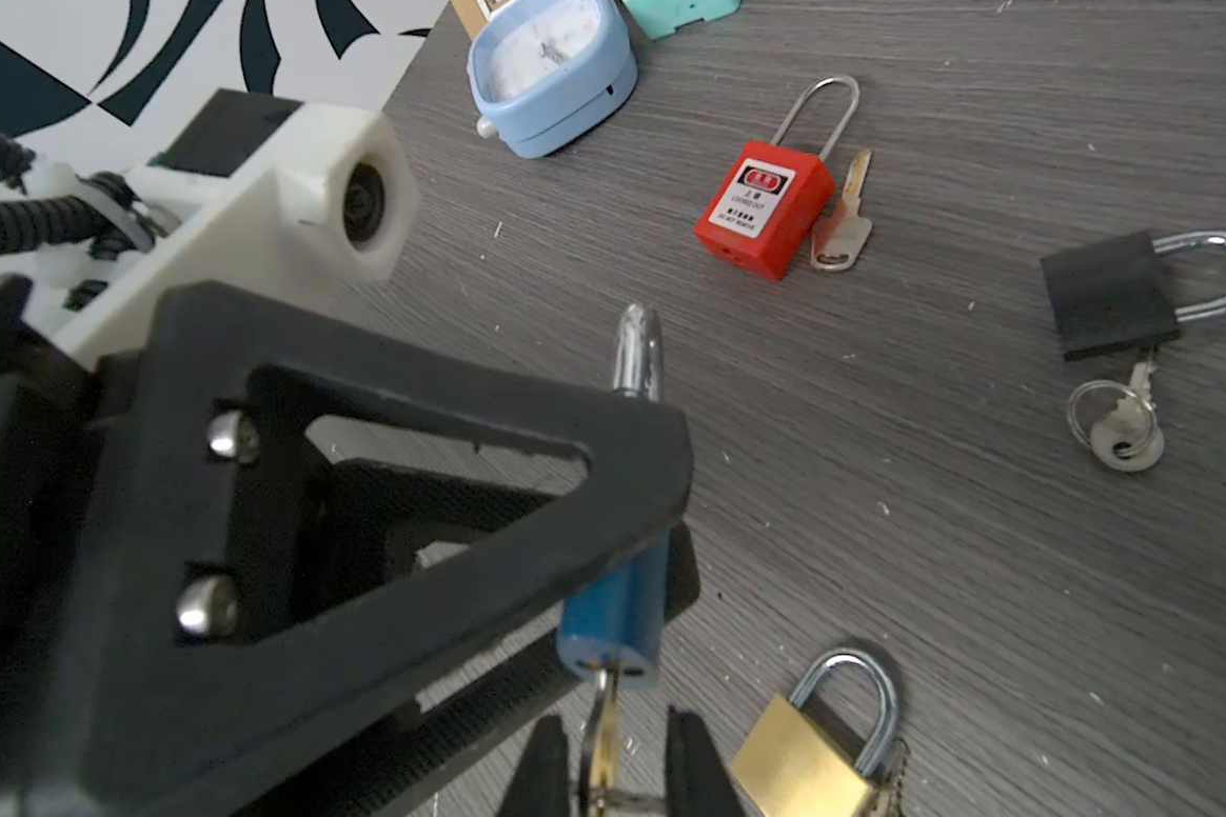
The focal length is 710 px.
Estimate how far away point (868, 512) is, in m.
0.230
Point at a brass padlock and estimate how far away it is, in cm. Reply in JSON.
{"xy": [794, 773], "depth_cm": 20.2}
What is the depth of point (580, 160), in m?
0.401
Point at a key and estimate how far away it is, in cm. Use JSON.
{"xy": [844, 228], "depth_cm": 27.8}
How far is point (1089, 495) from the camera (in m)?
0.197
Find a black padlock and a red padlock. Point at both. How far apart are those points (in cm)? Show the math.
Black padlock: at (1103, 281), depth ≈ 20.6 cm
Red padlock: at (766, 207), depth ≈ 28.2 cm
Offset across the image ≈ 9.0 cm
Depth offset = 28.2 − 20.6 = 7.6 cm
Distance = √(offset across the image² + depth offset²) = √(9.0² + 7.6²) = 11.8 cm
